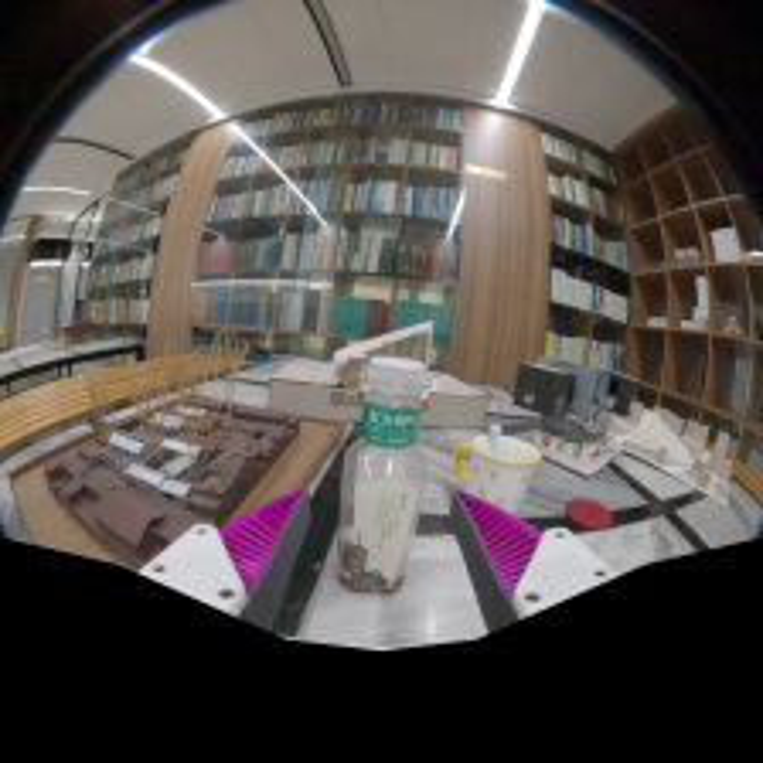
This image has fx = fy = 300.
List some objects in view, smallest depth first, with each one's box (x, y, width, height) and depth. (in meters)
- clear plastic bottle: [337, 358, 89, 235], 0.195 m
- white yellow mug: [453, 436, 89, 78], 0.333 m
- red round coaster: [565, 497, 48, 34], 0.338 m
- white architectural model: [531, 429, 89, 48], 0.507 m
- white architectural model: [334, 320, 99, 68], 0.680 m
- glass bookcase: [191, 95, 272, 273], 2.075 m

